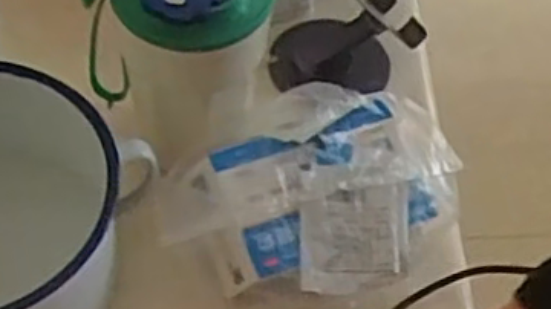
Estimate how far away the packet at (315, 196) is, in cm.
54.6
